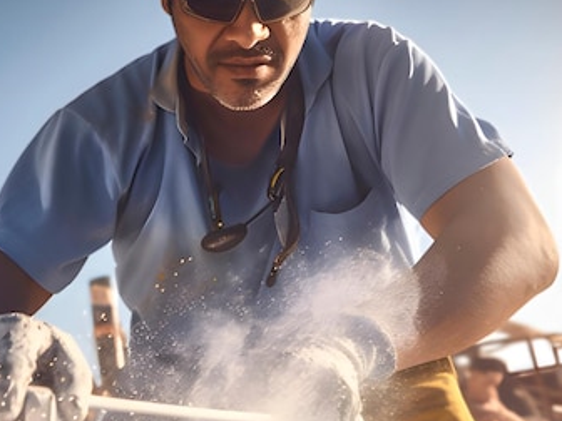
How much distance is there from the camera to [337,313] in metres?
1.76

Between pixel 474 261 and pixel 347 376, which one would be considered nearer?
pixel 347 376

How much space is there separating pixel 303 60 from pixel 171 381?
1185 mm

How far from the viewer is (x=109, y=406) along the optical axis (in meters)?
1.24

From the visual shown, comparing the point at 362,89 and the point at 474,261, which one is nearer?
the point at 474,261

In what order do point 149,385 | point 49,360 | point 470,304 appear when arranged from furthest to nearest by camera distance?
point 149,385 → point 470,304 → point 49,360

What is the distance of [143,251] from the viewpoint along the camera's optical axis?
249 cm

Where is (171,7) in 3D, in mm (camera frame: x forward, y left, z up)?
(2384, 371, 698)

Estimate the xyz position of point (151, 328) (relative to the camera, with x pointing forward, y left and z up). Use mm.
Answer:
(2461, 446, -411)

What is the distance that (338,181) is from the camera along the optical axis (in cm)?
238

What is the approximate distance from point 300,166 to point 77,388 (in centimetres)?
126

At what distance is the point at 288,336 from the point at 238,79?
906mm

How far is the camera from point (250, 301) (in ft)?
7.63

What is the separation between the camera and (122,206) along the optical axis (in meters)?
2.52

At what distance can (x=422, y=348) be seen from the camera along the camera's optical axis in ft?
5.83

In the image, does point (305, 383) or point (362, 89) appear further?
point (362, 89)

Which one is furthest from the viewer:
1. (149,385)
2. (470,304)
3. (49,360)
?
(149,385)

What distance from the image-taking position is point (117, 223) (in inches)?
100

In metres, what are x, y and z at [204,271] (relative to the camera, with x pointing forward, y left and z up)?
(2.40, 0.26, -0.21)

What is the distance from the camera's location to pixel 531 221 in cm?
192

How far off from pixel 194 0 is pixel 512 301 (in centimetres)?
138

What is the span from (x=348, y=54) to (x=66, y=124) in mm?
1029

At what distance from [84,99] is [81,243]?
1.69 ft
